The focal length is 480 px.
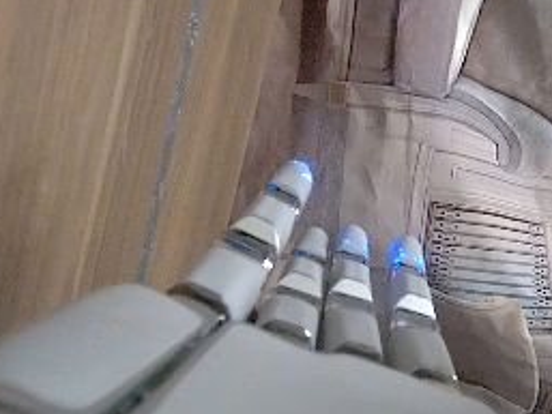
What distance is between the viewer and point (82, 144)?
0.278 metres

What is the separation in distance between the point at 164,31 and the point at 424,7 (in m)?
0.341

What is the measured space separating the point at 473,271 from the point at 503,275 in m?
0.040

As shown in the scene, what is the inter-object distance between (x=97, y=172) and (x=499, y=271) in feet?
1.464

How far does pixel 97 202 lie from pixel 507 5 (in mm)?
508

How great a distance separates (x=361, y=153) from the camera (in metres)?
0.565

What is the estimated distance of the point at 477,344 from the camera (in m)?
0.579

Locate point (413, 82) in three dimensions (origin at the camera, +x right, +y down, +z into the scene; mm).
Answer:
(160, -133, 543)

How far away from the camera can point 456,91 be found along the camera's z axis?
562mm

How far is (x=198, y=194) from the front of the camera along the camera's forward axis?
494 millimetres

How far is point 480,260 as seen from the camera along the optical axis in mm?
543

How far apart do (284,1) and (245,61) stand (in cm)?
12.4

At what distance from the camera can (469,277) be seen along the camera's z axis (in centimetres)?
54.7

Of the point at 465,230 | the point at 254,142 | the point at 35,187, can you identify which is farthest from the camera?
the point at 254,142

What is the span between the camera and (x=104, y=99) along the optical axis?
286mm

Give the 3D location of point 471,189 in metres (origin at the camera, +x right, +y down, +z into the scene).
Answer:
(0.235, -0.020, 0.544)

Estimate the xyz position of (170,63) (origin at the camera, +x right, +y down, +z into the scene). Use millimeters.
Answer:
(-62, -86, 353)

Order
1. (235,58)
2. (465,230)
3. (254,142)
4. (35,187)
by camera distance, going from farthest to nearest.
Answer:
(254,142)
(465,230)
(235,58)
(35,187)

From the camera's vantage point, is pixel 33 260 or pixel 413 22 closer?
pixel 33 260

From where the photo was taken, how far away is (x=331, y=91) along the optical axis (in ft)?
1.896

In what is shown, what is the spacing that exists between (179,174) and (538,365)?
1.576 feet

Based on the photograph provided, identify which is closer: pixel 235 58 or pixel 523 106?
pixel 235 58
